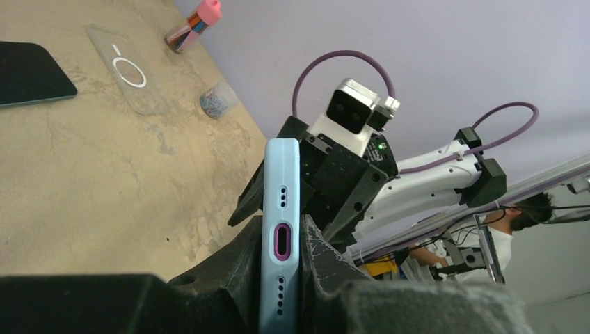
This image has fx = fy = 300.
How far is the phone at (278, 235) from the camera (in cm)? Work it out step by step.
Real size ≈ 1.1 cm
Opposite edges: (262, 235), (298, 236)
Size in pixels = √((298 - 262)² + (236 - 235)²) = 36 px
Distance from the camera = focal length × real size / size in pixels = 300 × 1.1 / 36 = 9.2 cm
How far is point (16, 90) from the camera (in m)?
0.303
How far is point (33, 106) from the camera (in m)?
0.318
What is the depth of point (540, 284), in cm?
249.1
